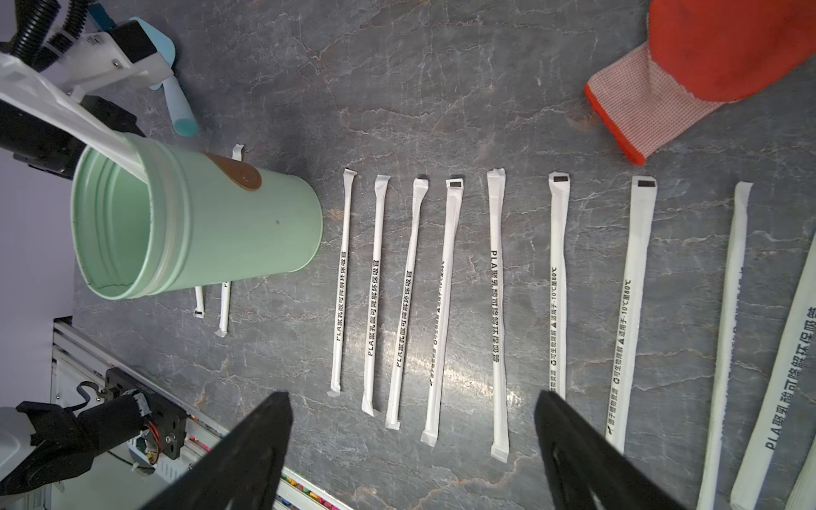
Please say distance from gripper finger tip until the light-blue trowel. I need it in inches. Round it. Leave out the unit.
17
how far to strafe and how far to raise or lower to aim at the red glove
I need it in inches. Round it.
8 to the right; 4 up
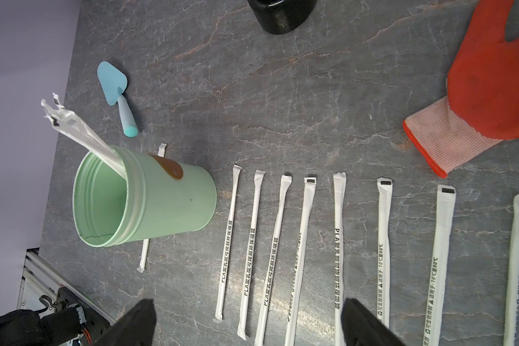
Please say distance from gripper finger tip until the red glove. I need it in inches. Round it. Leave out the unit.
11
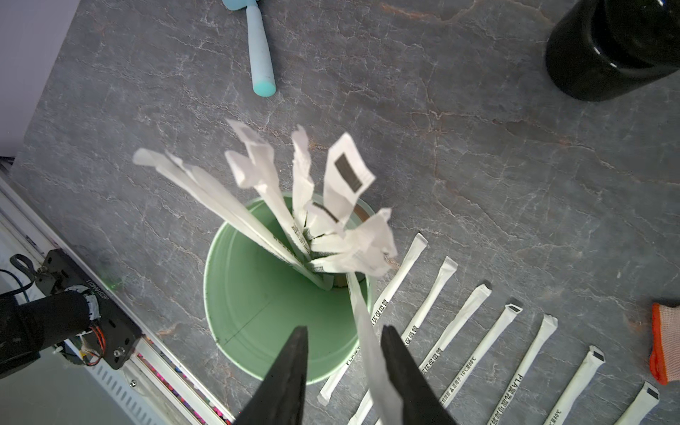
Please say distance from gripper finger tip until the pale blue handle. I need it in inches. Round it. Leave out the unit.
11
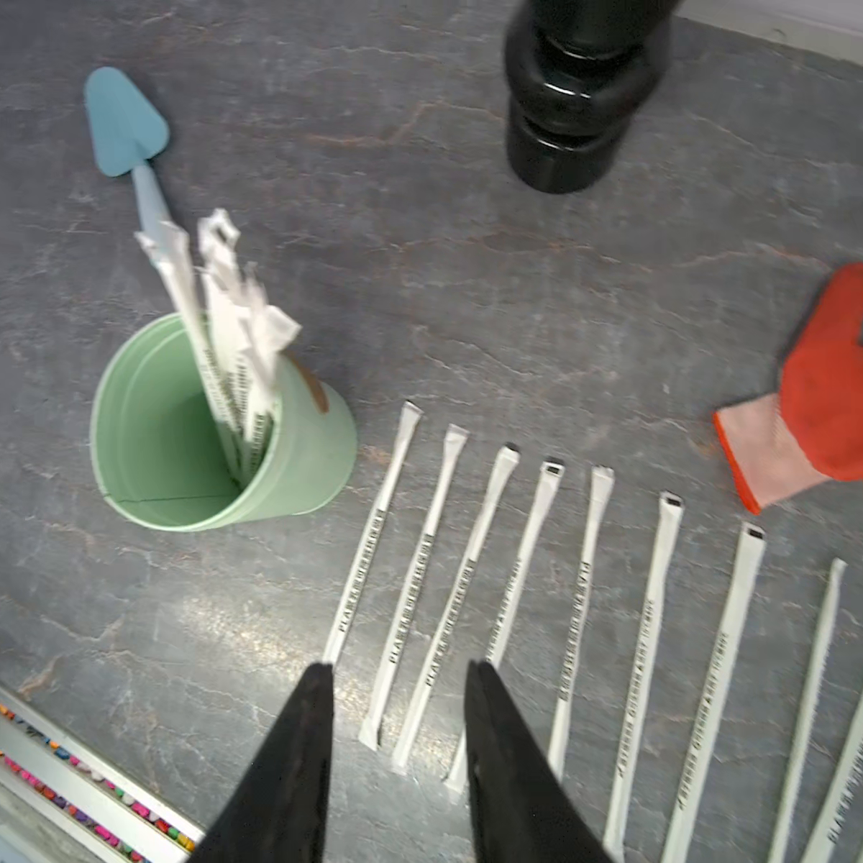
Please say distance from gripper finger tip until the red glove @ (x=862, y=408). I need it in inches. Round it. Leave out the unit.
15
